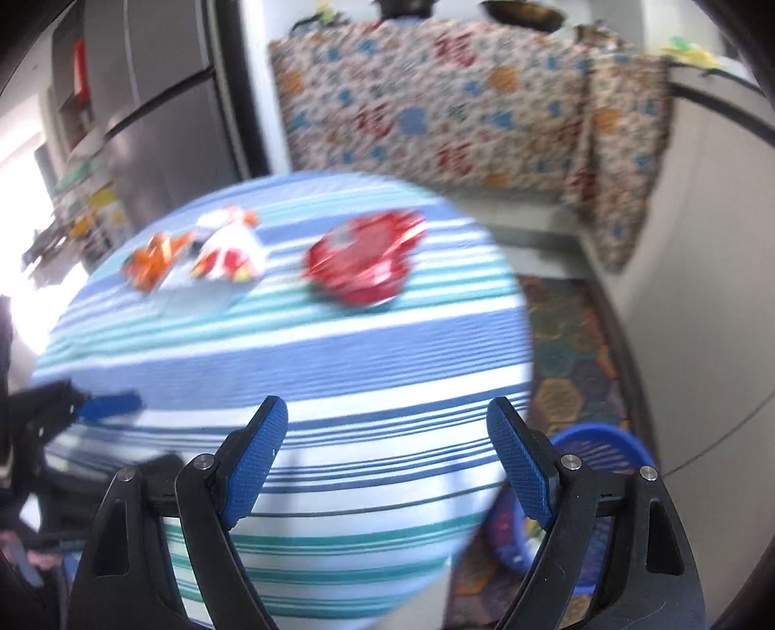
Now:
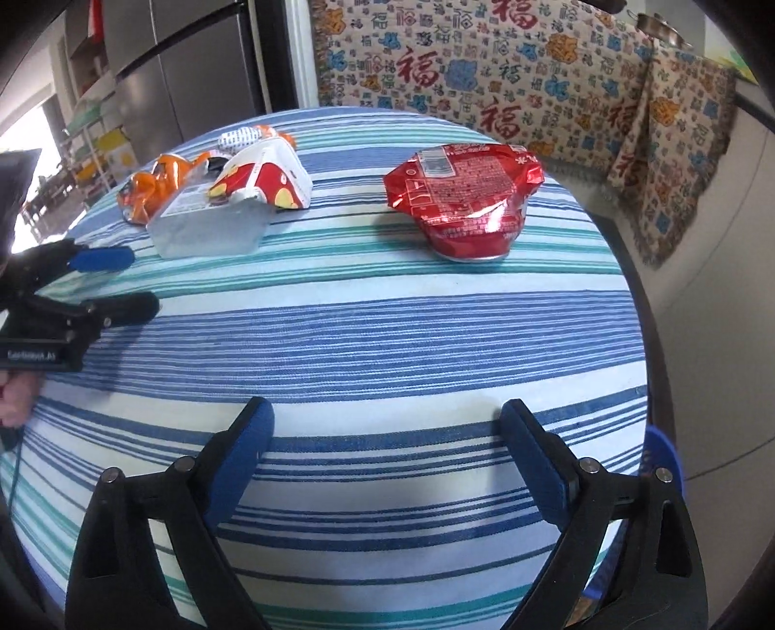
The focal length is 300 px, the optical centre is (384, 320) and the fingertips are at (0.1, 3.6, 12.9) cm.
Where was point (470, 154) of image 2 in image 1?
[365, 226]
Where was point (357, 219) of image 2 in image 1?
[294, 282]
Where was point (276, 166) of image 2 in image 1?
[237, 250]
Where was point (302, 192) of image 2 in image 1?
[255, 267]
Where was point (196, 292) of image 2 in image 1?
[188, 341]
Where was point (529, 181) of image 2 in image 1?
[404, 240]
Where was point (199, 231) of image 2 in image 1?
[187, 299]
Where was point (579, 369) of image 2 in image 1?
[451, 375]
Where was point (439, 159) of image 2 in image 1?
[345, 232]
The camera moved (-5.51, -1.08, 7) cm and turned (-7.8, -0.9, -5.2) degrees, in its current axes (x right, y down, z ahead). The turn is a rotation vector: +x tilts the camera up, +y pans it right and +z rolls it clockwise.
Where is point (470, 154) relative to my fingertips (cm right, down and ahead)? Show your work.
Same point in image 1: (365, 226)
Lens distortion: too large to triangulate
Estimated depth: about 16.0 cm
Right of the camera: about 5.4 cm
Down from the camera: about -10.3 cm
Offset = (right, down, depth) - fingertips = (5.4, -10.3, 16.0) - (0.1, 3.6, 12.9) = (5.3, -13.9, 3.1) cm
Between the fingers? no
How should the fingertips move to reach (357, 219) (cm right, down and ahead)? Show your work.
Same point in image 1: (294, 282)
Lens distortion: small
Corrected for the turn = (294, 282) rotated by (7.8, 0.9, 5.2) degrees = (302, 232)
Disparity in x = 302 - 357 = -55 px
Pixels from centre = 302 - 384 = -82 px
Depth = (focal length * move right - pixels from centre * move ahead) / disparity = (300 * (-5.51) - (-82) * 7) / (-55) = (-1653 - (-574)) / (-55) = -1079 / (-55) = 19.6 cm
Right of the camera: about -1.8 cm
Down from the camera: about -6.9 cm
Offset = (right, down, depth) - fingertips = (-1.8, -6.9, 19.6) - (0.1, 3.6, 12.9) = (-1.9, -10.5, 6.7) cm
Between the fingers? no
